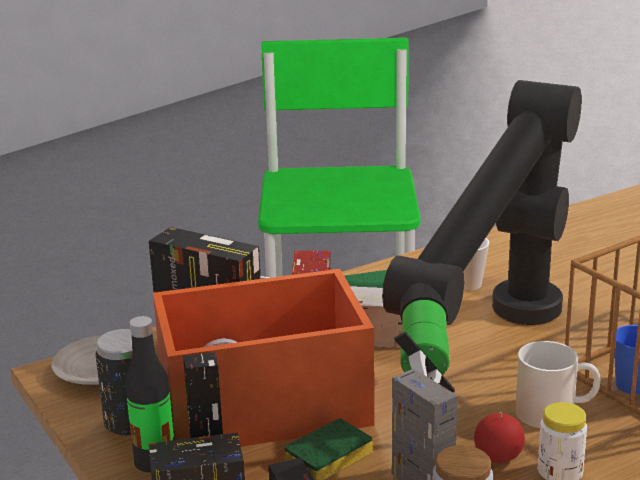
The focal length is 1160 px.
Operator: I want to know how far the jar at pixel 562,442 is from the camera. (Unit: metres) Answer in a sentence.
Robot: The distance between the lens and the jar at pixel 562,442 is 1.6 m.
Operator: Tell me how far into the scene the bottle at pixel 147,394 sits, measured from the camera. (Unit: metres) Answer in a sentence.
Robot: The estimated depth of the bottle at pixel 147,394 from the camera is 1.6 m.
Operator: Determine whether the box at pixel 420,424 or the point at 344,197 is closer to the camera. Answer in a sentence.
Robot: Between the point at 344,197 and the box at pixel 420,424, the nearer to the camera turns out to be the box at pixel 420,424.
Operator: Report the point-to-point distance between the point at 344,197 and the point at 252,330. (Unit: metres) Answer in a sentence.
Robot: As the crow flies, the point at 344,197 to the point at 252,330 is 1.4 m.
